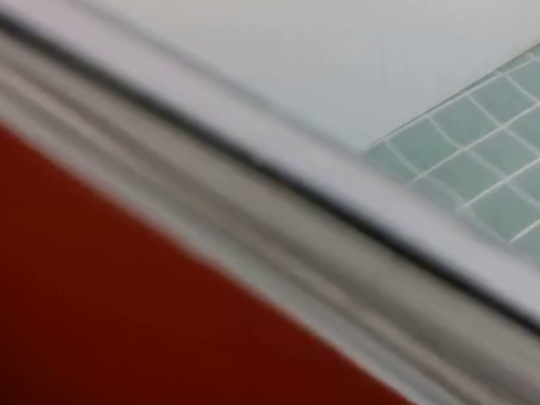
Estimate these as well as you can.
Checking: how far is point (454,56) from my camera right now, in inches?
24.6 inches, roughly.
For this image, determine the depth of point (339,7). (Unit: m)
I'd say 0.480 meters.
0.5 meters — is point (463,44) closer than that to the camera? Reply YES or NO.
NO.
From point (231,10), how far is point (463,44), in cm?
approx 27.8 centimeters
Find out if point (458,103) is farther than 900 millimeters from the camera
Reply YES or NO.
NO.
